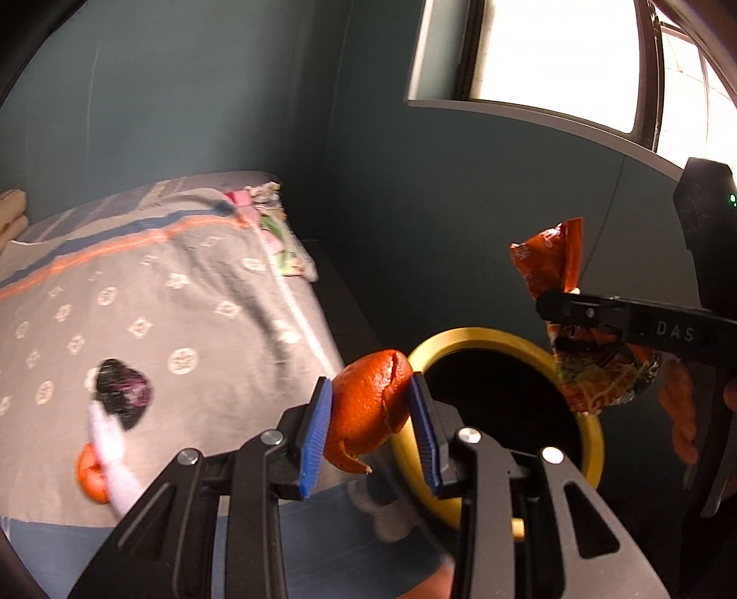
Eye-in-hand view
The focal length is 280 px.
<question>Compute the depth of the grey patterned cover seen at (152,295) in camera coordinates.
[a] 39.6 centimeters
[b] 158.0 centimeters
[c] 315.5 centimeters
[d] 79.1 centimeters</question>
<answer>a</answer>
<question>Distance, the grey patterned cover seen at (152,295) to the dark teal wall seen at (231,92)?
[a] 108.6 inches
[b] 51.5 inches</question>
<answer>b</answer>
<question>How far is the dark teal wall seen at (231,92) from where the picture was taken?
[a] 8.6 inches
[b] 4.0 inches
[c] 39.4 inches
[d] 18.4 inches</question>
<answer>c</answer>
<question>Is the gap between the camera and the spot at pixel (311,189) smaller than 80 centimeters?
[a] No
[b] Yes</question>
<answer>a</answer>
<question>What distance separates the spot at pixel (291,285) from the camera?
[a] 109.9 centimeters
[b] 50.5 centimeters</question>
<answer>b</answer>
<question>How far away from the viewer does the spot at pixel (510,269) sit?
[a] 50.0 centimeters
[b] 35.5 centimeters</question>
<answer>a</answer>
